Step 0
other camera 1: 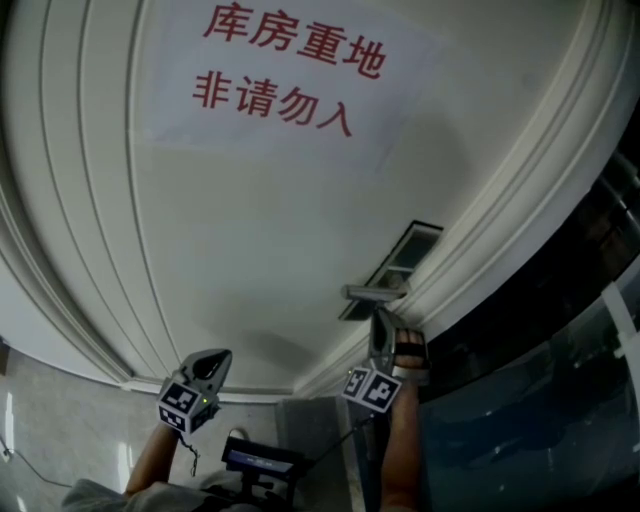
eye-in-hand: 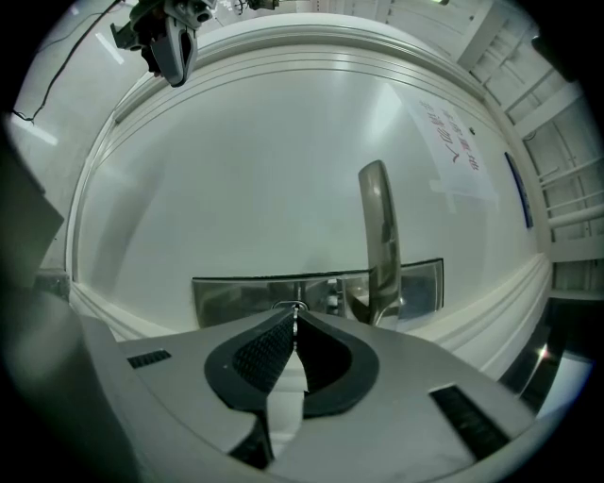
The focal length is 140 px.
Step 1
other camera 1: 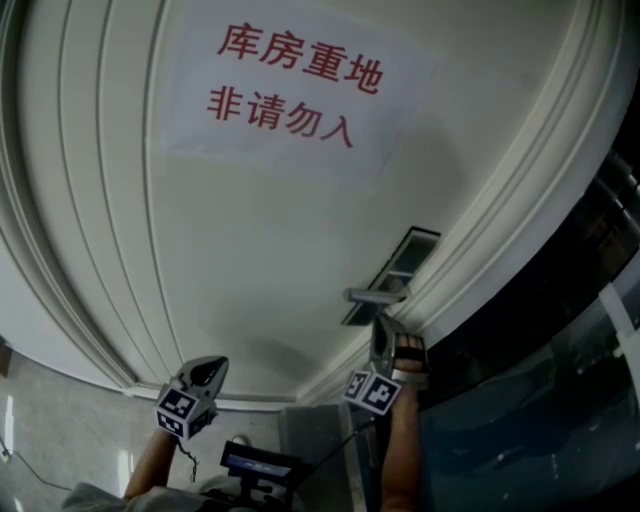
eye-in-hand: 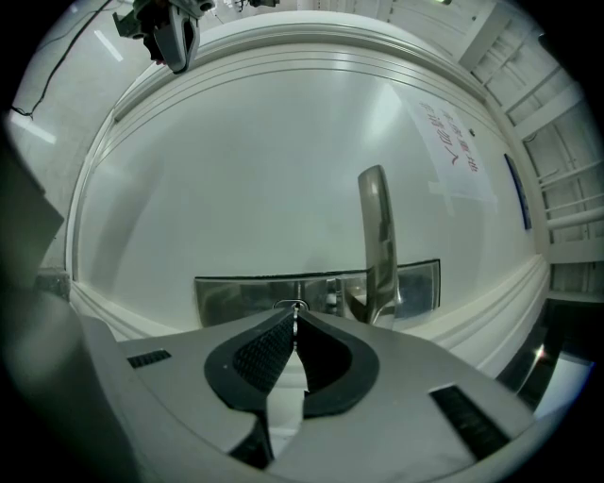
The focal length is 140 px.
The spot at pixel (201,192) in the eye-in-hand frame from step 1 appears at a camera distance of 175 millimetres.
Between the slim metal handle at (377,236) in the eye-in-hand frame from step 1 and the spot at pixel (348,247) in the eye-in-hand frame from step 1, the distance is 68 millimetres.
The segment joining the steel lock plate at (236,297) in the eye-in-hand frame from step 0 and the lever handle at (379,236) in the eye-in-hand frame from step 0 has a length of 157 millimetres.
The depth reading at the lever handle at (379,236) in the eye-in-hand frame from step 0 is 92 millimetres.
